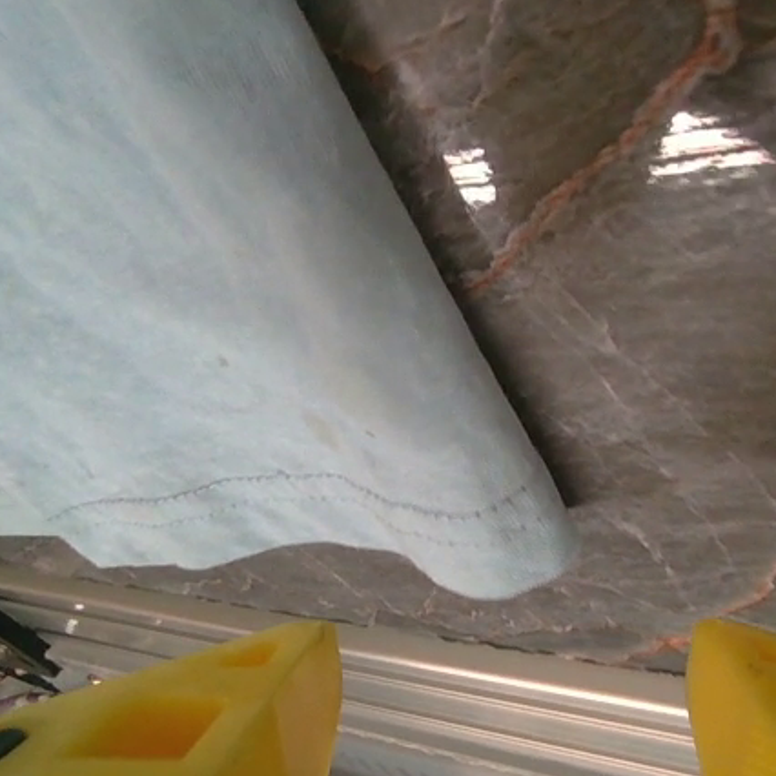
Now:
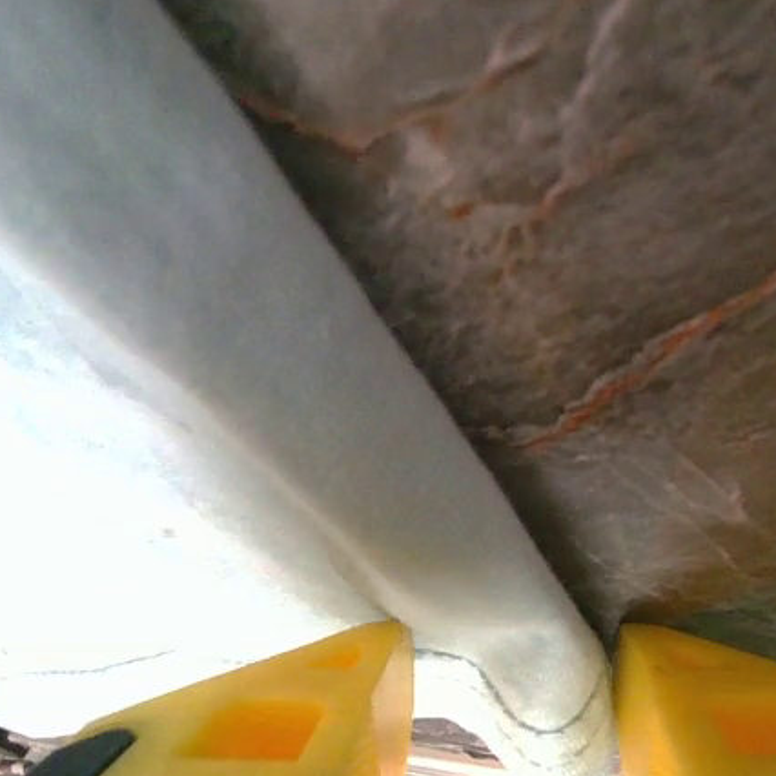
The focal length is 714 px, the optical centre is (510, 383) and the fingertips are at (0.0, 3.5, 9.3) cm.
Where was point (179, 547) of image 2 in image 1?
[231, 376]
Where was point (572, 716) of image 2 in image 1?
[498, 499]
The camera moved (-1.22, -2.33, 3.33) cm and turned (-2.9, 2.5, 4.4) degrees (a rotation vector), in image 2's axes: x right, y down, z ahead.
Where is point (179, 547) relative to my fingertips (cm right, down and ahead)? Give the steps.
Same point in image 1: (231, 376)
Lens distortion: small
With the camera's turn undone = (231, 376) rotated by (2.9, -2.5, -4.4) degrees = (193, 362)
Parallax in y = 362 - 547 = -185 px
Pixels from centre = 362 - 383 = -21 px
Depth = (focal length · move down - pixels from centre · move ahead) / parallax = (714 · (-2.33) - (-21) · 3.33) / (-185) = (-1663.62 - (-69.93)) / (-185) = -1593.69 / (-185) = 8.6 cm
Right of the camera = (x - centre x) · depth / focal length = (179 - 510) · 8.6 / 714 = -4.0 cm
Down from the camera = (y - centre y) · depth / focal length = (547 - 383) · 8.6 / 714 = 2.0 cm
Offset = (right, down, depth) - fingertips = (-4.0, 2.0, 8.6) - (0.0, 3.5, 9.3) = (-4.0, -1.5, -0.7) cm
Between the fingers? maybe
